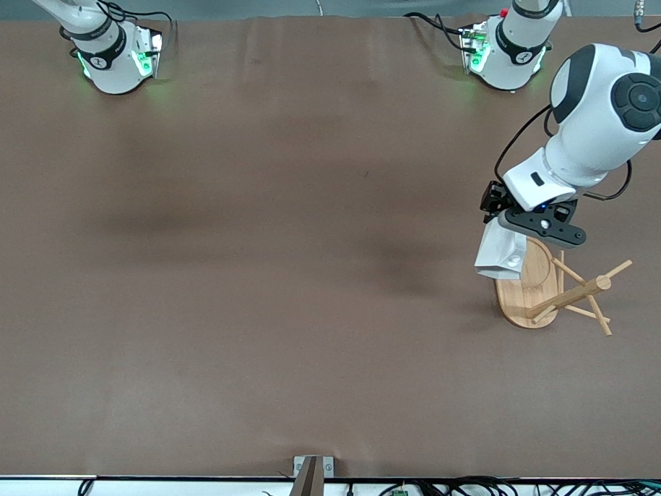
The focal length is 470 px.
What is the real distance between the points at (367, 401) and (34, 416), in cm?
71.6
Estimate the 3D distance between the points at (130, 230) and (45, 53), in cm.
62.9
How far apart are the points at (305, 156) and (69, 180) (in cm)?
61.1
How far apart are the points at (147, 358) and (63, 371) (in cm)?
18.5
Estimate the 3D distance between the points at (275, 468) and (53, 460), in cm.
46.3
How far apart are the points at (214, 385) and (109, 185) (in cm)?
57.8
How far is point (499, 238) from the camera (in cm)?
81.6
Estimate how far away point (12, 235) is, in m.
1.162
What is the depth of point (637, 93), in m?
0.529
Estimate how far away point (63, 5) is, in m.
1.044
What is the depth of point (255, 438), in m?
0.988
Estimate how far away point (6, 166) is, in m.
1.229
